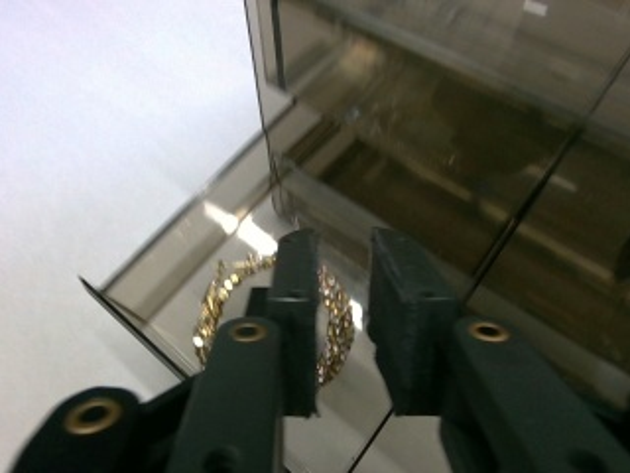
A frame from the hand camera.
> Camera-to-pulled-out drawer tray @ [148, 270] range?
4.6 inches
> distance from camera to the spot at [410, 71]?
3.6 inches
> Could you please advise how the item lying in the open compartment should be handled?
Grip it gently, without pulling hard.
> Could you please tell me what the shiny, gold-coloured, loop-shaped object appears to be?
A bracelet or chain.
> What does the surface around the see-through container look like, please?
A plain, whitish surface.
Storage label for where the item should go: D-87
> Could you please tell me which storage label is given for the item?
The item should go to the place labelled D-87.
